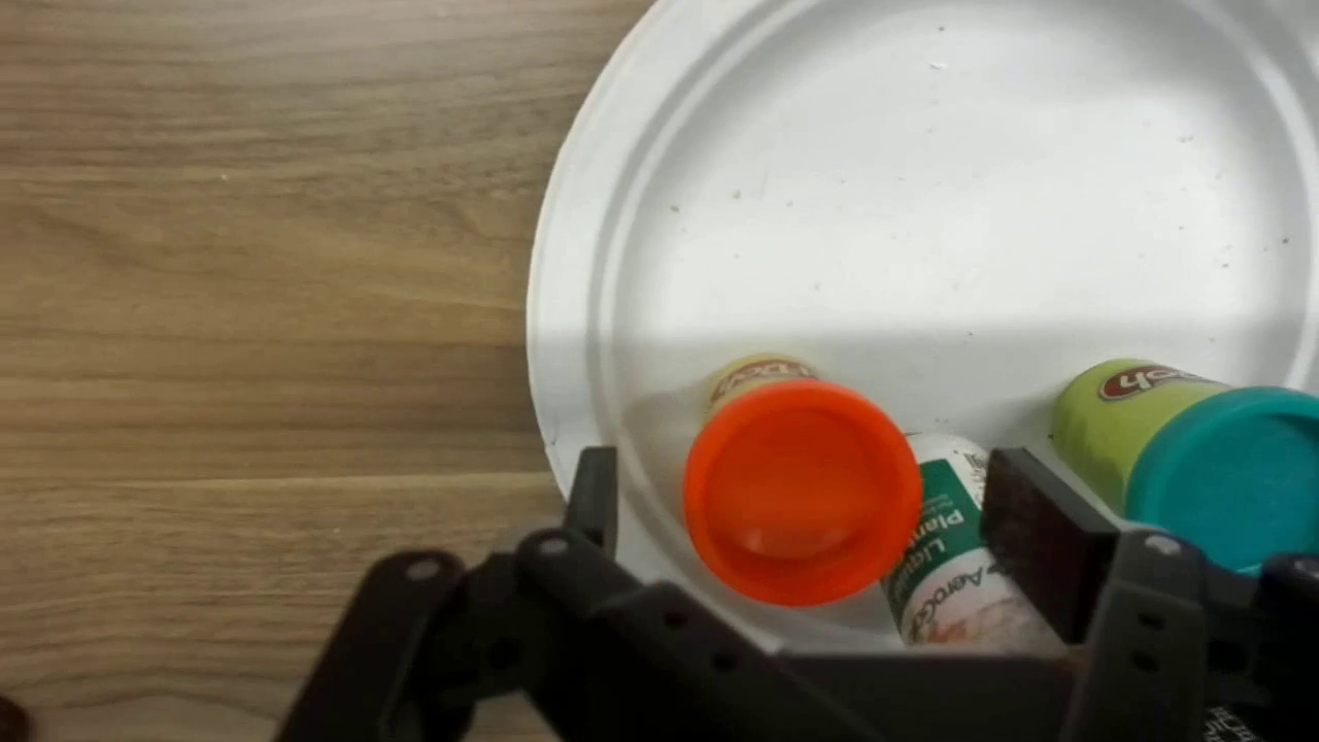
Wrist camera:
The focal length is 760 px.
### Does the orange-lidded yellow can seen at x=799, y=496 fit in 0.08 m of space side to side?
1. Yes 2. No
1.

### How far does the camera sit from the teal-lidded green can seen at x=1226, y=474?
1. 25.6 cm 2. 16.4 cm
2.

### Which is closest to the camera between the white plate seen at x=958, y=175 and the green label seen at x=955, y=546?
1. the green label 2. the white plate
1.

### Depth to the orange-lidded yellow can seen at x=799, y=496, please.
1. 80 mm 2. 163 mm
2.

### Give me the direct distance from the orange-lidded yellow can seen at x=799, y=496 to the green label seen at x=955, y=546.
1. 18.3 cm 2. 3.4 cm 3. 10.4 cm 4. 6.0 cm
2.

